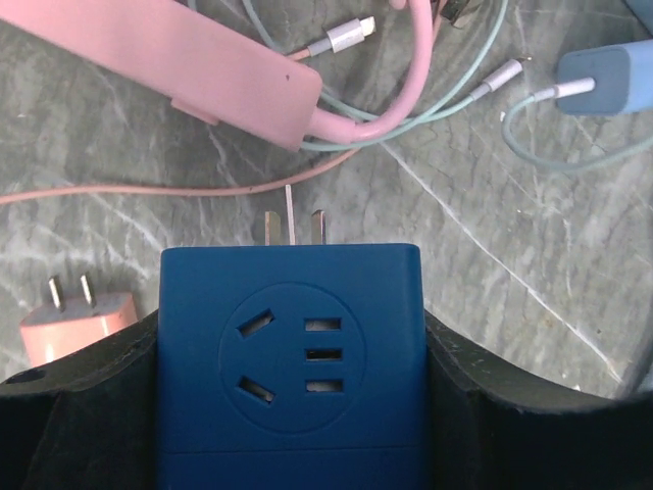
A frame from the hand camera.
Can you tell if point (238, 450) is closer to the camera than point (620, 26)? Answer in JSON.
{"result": true}
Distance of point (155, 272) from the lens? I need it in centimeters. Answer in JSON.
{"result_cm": 20.0}
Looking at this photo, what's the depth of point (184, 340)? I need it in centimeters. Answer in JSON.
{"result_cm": 9.2}
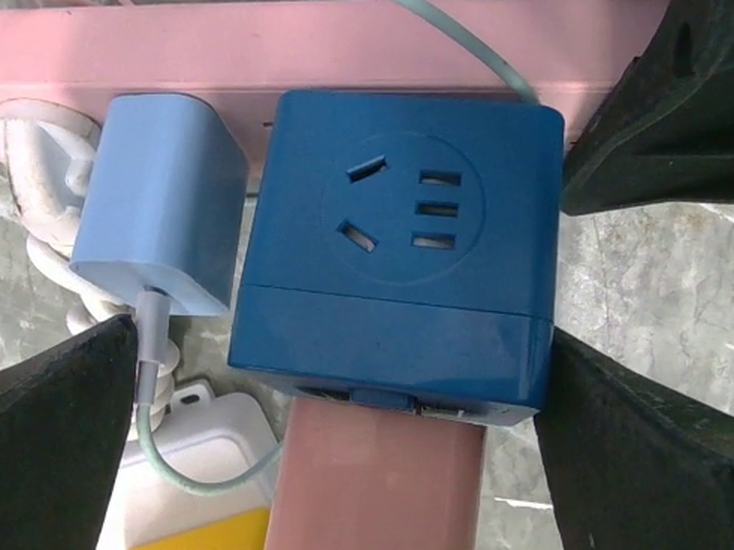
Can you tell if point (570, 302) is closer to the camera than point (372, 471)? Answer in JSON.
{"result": false}
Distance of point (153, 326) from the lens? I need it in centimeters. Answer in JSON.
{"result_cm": 14.4}
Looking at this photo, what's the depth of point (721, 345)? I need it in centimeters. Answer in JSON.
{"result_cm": 23.4}
